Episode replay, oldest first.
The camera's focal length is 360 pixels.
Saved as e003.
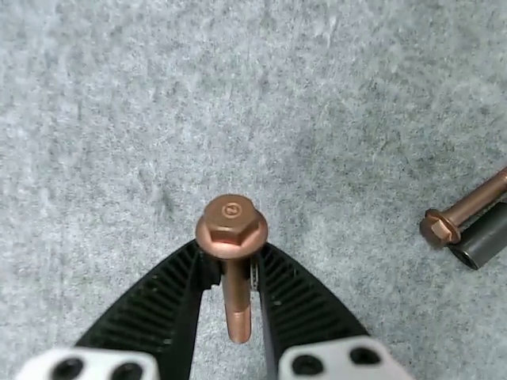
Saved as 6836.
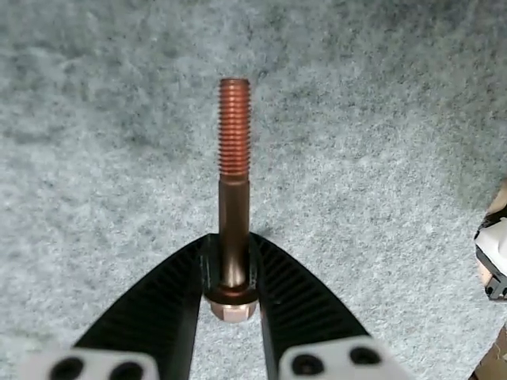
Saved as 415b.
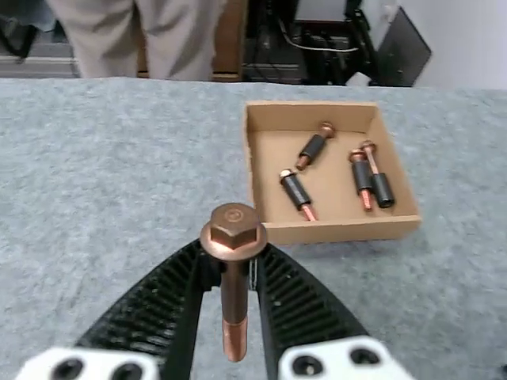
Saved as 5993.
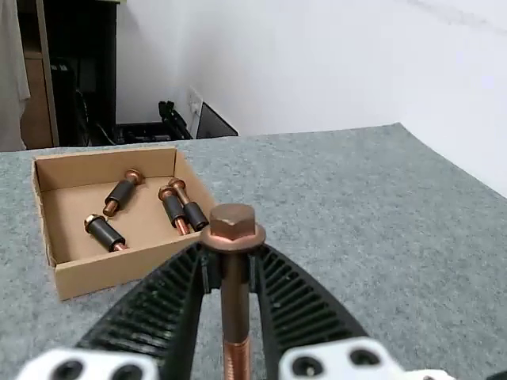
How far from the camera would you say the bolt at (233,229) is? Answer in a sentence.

The camera is separated from the bolt at (233,229) by 4.6 inches.

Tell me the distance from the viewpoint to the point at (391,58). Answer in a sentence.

The distance between the lens and the point at (391,58) is 27.7 inches.

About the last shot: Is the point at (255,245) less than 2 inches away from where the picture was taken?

No

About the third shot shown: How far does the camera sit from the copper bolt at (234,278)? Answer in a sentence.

The z-distance from the camera to the copper bolt at (234,278) is 4.8 inches.

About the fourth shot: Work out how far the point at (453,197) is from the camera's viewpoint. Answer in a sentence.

The point at (453,197) is at a depth of 20.7 inches.

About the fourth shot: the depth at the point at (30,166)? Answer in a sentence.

The estimated depth of the point at (30,166) from the camera is 17.0 inches.

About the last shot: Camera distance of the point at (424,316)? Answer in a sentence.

The photo places the point at (424,316) at a depth of 13.4 inches.

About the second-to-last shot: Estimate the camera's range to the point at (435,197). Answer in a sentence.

Along the camera's viewing axis, the point at (435,197) is 14.6 inches out.

